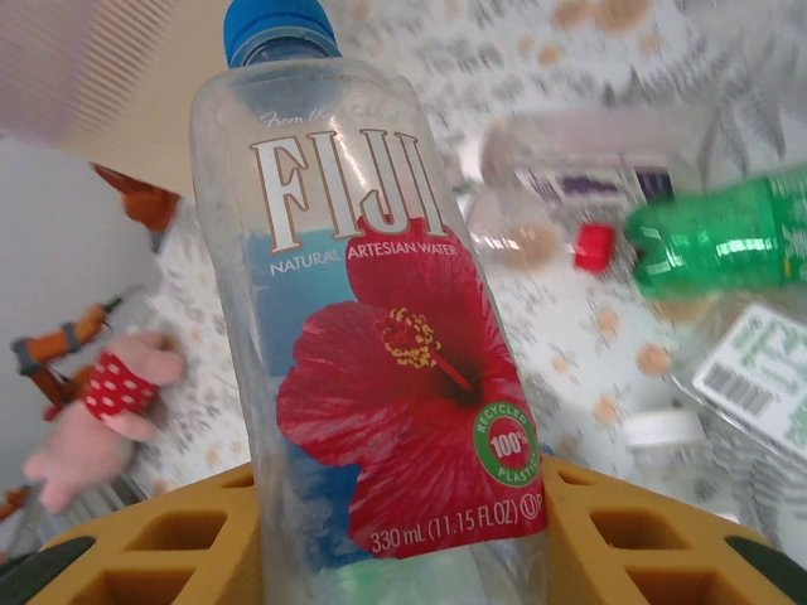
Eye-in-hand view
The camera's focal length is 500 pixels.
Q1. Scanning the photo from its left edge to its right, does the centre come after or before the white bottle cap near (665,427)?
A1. before

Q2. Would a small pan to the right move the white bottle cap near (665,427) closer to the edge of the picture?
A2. no

